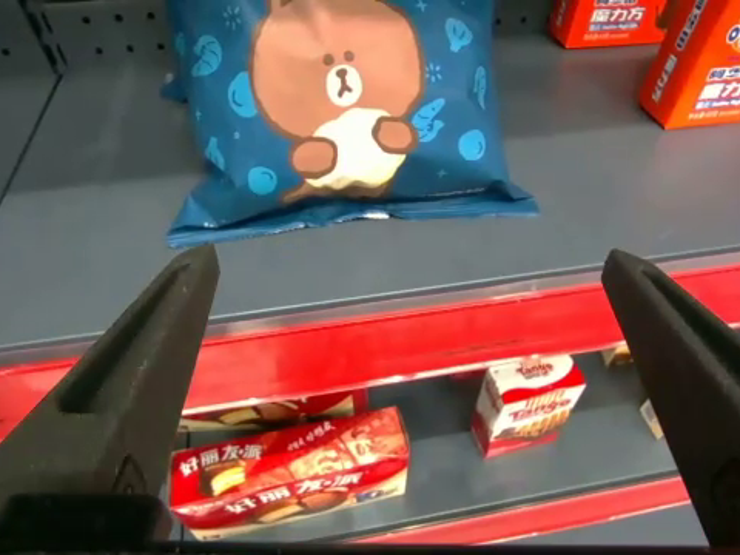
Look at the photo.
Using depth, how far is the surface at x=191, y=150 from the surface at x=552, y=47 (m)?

0.329 m

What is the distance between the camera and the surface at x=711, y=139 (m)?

0.355 m

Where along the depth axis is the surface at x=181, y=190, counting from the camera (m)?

0.324 m

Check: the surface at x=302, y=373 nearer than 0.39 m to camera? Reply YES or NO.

YES

